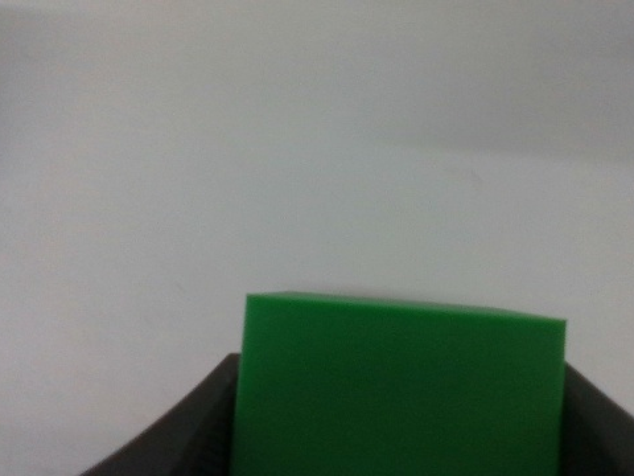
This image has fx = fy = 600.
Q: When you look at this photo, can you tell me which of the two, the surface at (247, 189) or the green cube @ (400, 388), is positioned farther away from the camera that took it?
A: Looks like the surface at (247, 189).
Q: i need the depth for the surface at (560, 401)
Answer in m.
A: It's 0.095 metres away.
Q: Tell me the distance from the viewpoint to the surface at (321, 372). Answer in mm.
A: 98 millimetres from the camera.
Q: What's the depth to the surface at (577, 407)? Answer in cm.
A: Somewhere near 9.1 centimetres.
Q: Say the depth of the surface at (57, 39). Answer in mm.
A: I'd say 293 millimetres.
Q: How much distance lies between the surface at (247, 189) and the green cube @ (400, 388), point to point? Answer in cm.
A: I get 19.9 centimetres.
